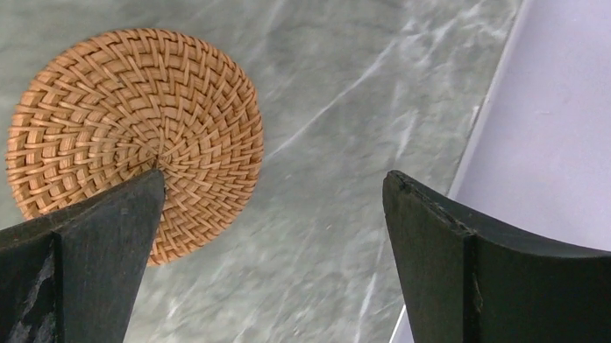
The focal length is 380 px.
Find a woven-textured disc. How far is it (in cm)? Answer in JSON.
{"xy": [138, 102], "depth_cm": 14.0}
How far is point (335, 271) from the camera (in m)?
0.23
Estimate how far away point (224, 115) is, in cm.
15.6
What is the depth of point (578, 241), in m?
0.24
